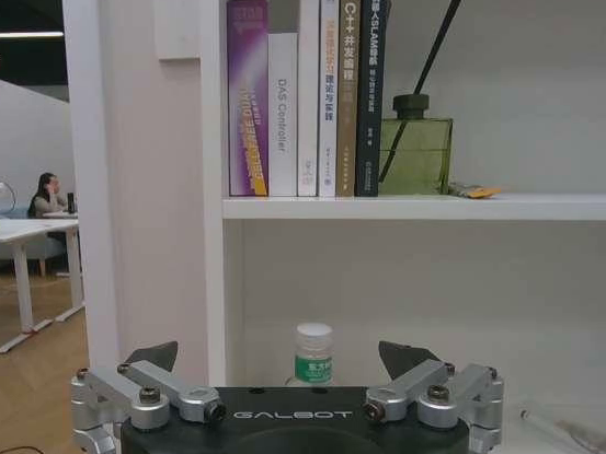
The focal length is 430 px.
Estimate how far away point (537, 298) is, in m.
0.662
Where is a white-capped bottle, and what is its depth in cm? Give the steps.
Location: (315, 337)
Edges: (295, 354), (331, 354)
Size in the image = 331 - 295 = 36 px
True size ~ 3.9 cm
Distance from the camera = focal length * true size / size in the image = 430 * 3.9 / 36 = 46.6 cm
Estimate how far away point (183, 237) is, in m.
0.681
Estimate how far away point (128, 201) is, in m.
0.676
